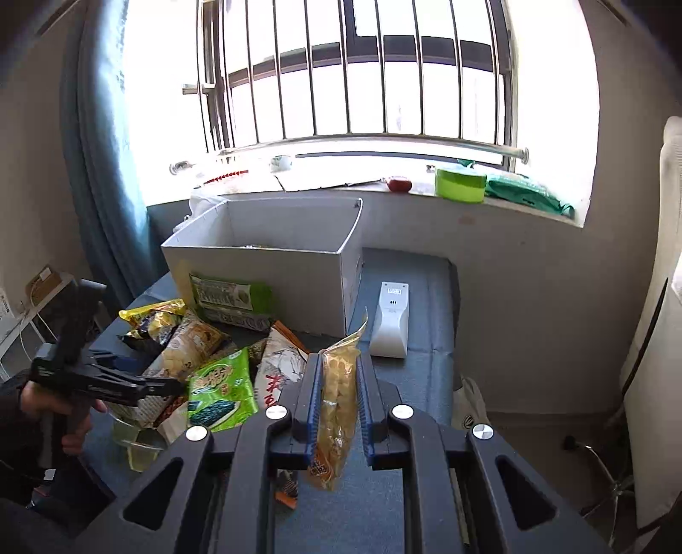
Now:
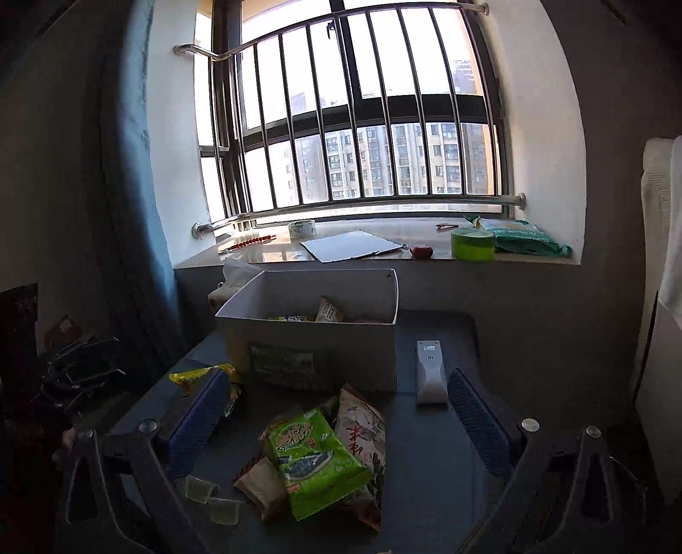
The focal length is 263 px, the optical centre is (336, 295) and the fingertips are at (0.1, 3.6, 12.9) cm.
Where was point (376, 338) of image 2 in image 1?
[319, 268]
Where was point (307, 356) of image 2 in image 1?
[244, 287]
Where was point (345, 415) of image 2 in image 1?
[269, 359]
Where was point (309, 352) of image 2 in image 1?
[248, 283]
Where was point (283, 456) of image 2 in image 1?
[195, 401]
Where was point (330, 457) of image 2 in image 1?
[236, 409]
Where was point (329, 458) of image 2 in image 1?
[235, 410]
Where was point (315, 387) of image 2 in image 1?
[256, 326]
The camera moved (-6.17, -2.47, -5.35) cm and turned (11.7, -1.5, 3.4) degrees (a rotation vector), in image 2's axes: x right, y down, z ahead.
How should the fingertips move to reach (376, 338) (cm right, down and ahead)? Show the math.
Same point in image 1: (319, 268)
Lens distortion: small
With the camera's turn undone = (319, 268) rotated by (-11.7, 1.5, -3.4) degrees = (326, 323)
Parallax in x = 326 - 376 = -50 px
Pixels from centre = 326 - 336 = -10 px
Depth = (focal length · move right - pixels from centre · move ahead) / parallax = (263 · (-6.17) - (-10) · (-5.35)) / (-50) = (-1622.71 - 53.5) / (-50) = -1676.21 / (-50) = 33.5 cm
Right of the camera = (x - centre x) · depth / focal length = (376 - 336) · 33.5 / 263 = 5.1 cm
Down from the camera = (y - centre y) · depth / focal length = (338 - 295) · 33.5 / 263 = 5.5 cm
Offset = (right, down, depth) - fingertips = (5.1, 5.5, 33.5) - (0.1, 3.6, 12.9) = (5.0, 1.9, 20.6) cm
Between the fingers? no
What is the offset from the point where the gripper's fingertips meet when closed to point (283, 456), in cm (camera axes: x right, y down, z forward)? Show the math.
Same point in image 1: (195, 401)
Lens distortion: too large to triangulate
Depth ≈ 23.1 cm
Right of the camera ≈ -5.5 cm
Down from the camera ≈ 16.6 cm
Offset = (right, down, depth) - fingertips = (-5.5, 16.6, 23.1) - (0.1, 3.6, 12.9) = (-5.6, 13.0, 10.2) cm
Between the fingers? no
